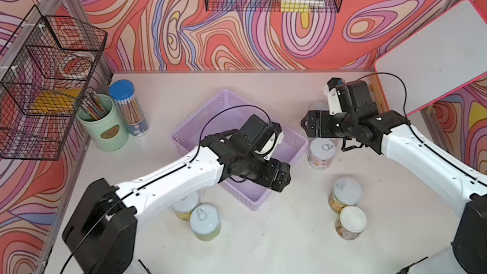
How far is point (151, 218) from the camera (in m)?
0.476
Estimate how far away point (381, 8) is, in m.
1.052
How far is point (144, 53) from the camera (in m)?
1.204
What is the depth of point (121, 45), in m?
1.168
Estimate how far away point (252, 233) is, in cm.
85.1
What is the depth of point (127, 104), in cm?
92.2
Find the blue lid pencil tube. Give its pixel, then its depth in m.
(123, 92), 0.906 m
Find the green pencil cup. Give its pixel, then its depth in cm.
(99, 116), 93.9 cm
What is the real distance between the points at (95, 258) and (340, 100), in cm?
53.3
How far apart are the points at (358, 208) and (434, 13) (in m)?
0.711
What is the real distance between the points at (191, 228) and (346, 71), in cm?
82.1
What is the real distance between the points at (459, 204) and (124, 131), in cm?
87.9
